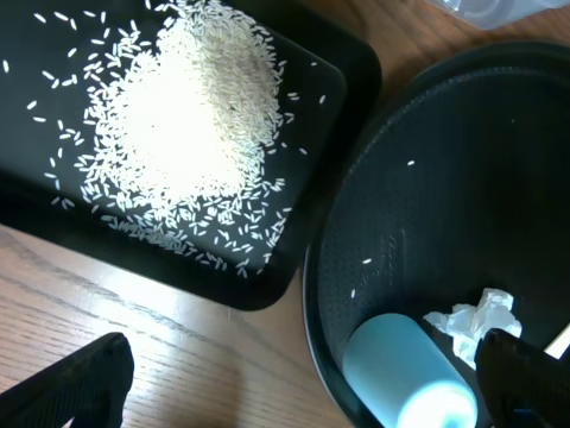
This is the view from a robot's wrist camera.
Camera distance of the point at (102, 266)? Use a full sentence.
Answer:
The point at (102, 266) is at a depth of 27.1 cm.
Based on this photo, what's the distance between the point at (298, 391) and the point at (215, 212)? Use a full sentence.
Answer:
The 3D distance between the point at (298, 391) and the point at (215, 212) comes to 16.2 cm.
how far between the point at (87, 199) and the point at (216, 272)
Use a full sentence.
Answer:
The point at (216, 272) lies at a distance from the point at (87, 199) of about 9.8 cm.
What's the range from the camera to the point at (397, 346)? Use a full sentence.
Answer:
The z-distance from the camera to the point at (397, 346) is 28.0 cm.
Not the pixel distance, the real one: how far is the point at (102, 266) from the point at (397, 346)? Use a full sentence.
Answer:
A string stretched from the point at (102, 266) to the point at (397, 346) would measure 21.7 cm.
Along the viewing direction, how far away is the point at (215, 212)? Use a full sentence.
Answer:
Seen from the camera, the point at (215, 212) lies at a depth of 27.4 cm.
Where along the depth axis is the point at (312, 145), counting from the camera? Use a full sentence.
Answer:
The z-distance from the camera to the point at (312, 145) is 27.8 cm.
